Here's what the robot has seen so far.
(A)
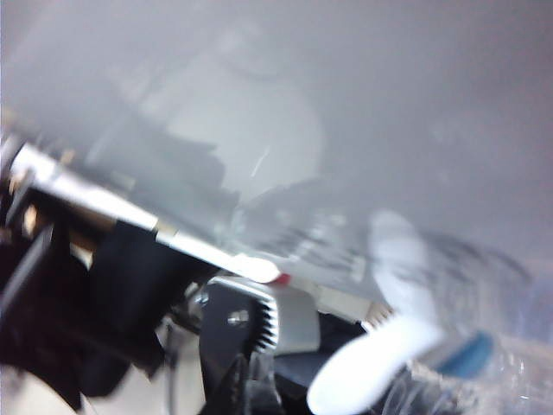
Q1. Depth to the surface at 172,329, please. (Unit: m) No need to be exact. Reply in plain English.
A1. About 1.37 meters from the camera.

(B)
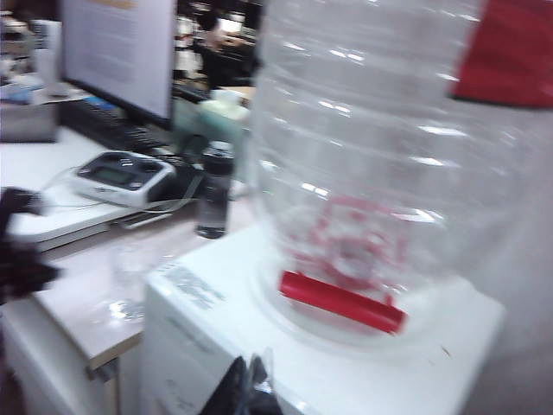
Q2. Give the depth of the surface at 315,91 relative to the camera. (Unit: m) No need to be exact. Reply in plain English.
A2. I'd say 0.26 meters.

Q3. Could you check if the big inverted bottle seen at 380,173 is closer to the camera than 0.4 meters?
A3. yep

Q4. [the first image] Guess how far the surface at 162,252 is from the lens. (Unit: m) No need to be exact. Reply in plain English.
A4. Approximately 0.99 meters.

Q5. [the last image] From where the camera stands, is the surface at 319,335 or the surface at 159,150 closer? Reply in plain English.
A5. The surface at 319,335, by the look of it.

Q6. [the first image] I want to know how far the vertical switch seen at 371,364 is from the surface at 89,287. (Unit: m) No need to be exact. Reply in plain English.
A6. Best guess: 1.13 meters.

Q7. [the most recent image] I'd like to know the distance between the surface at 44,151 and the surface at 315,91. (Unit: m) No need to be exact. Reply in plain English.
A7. Just about 0.93 meters.

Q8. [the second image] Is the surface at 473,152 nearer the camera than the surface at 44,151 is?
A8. yep

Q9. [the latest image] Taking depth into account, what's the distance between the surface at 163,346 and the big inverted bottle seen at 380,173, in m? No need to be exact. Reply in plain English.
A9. My estimate is 0.29 meters.

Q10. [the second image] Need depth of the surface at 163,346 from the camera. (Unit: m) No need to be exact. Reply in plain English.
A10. It's about 0.40 meters away.

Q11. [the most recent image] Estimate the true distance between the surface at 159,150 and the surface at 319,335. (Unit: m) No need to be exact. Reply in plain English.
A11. My estimate is 0.82 meters.

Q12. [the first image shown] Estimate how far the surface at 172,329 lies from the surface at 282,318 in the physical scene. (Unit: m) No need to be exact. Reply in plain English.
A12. It's about 1.34 meters.

